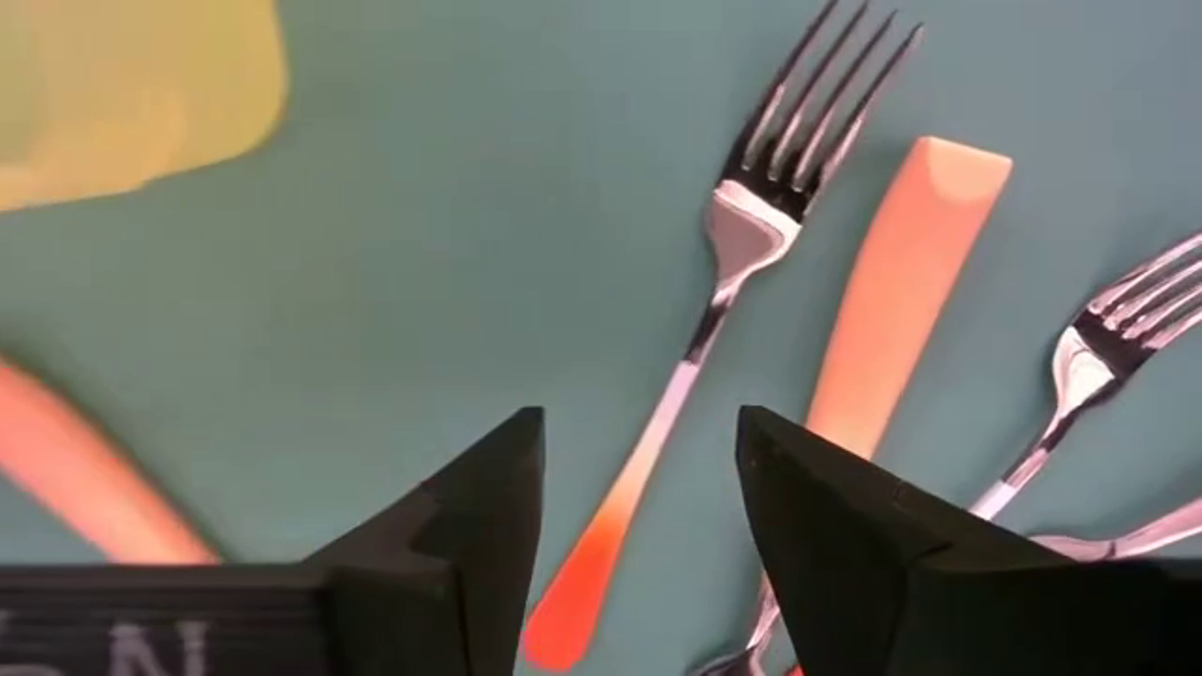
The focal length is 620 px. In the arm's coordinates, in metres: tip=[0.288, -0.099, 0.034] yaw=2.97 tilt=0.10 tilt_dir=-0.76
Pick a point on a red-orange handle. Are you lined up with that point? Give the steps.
Red-orange handle: at (647, 468)
Going straight down, the gripper lands at: (655, 361)
Offset right in the image ≈ -0.001 m
Offset up in the image ≈ -0.028 m
Image right, in the arm's axes = (cos(yaw), sin(yaw)) = (cos(2.97), sin(2.97)) = (-0.985, 0.171)
Image up, in the arm's axes = (-sin(yaw), cos(yaw)) = (-0.171, -0.985)
Move = offset right × image right + offset up × image up = -0.001 × (-0.985, 0.171) + (-0.028) × (-0.171, -0.985) = (0.006, 0.027) m
New position = tip + move = (0.288, -0.099) + (0.006, 0.027) = (0.294, -0.072) m
Distance to move = √(0.006² + 0.027²) = 0.028 m
Lined up (within 0.02 m)? 0.028 ≥ 0.02, so no
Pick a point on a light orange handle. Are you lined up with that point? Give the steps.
Light orange handle: at (902, 282)
Going straight down, the gripper lands at: (655, 361)
Offset right in the image ≈ 0.052 m
Offset up in the image ≈ 0.021 m
Image right, in the arm's axes = (cos(yaw), sin(yaw)) = (cos(2.97), sin(2.97)) = (-0.985, 0.171)
Image up, in the arm's axes = (-sin(yaw), cos(yaw)) = (-0.171, -0.985)
Move = offset right × image right + offset up × image up = 0.052 × (-0.985, 0.171) + 0.021 × (-0.171, -0.985) = (-0.055, -0.012) m
New position = tip + move = (0.288, -0.099) + (-0.055, -0.012) = (0.233, -0.111) m
Distance to move = √((-0.055)² + (-0.012)²) = 0.056 m
Lined up (within 0.02 m)? 0.056 ≥ 0.02, so no
